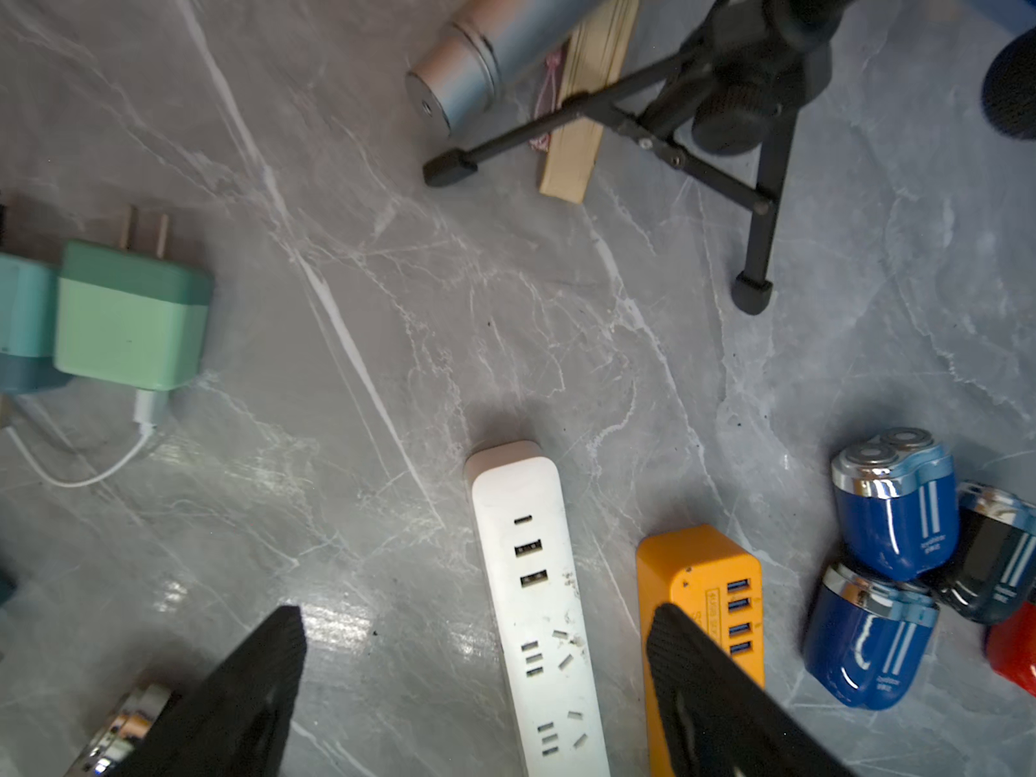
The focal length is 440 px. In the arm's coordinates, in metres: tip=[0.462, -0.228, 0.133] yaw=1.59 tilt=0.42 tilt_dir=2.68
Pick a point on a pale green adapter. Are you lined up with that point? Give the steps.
Pale green adapter: pixel (131, 316)
Spot straight below the gripper: (432, 468)
Offset right in the picture ≈ -0.110 m
Offset up in the picture ≈ 0.067 m
Picture right, in the arm's axes = (cos(yaw), sin(yaw)) = (cos(1.59), sin(1.59)) = (-0.019, 1.000)
Picture up, in the arm's axes = (-sin(yaw), cos(yaw)) = (-1.000, -0.019)
Move = offset right × picture right + offset up × picture up = -0.110 × (-0.019, 1.000) + 0.067 × (-1.000, -0.019) = (-0.065, -0.111) m
New position = tip + move = (0.462, -0.228) + (-0.065, -0.111) = (0.397, -0.339) m
Length of the move = √((-0.065)² + (-0.111)²) = 0.129 m
Lined up (within 0.02 m)? 0.129 ≥ 0.02, so no
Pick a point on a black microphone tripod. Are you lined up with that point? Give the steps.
Black microphone tripod: pixel (713, 135)
Spot straight below the gripper: (432, 468)
Offset right in the picture ≈ 0.082 m
Offset up in the picture ≈ 0.117 m
Picture right, in the arm's axes = (cos(yaw), sin(yaw)) = (cos(1.59), sin(1.59)) = (-0.019, 1.000)
Picture up, in the arm's axes = (-sin(yaw), cos(yaw)) = (-1.000, -0.019)
Move = offset right × picture right + offset up × picture up = 0.082 × (-0.019, 1.000) + 0.117 × (-1.000, -0.019) = (-0.119, 0.080) m
New position = tip + move = (0.462, -0.228) + (-0.119, 0.080) = (0.343, -0.148) m
Length of the move = √((-0.119)² + 0.080²) = 0.143 m
Lined up (within 0.02 m)? 0.143 ≥ 0.02, so no
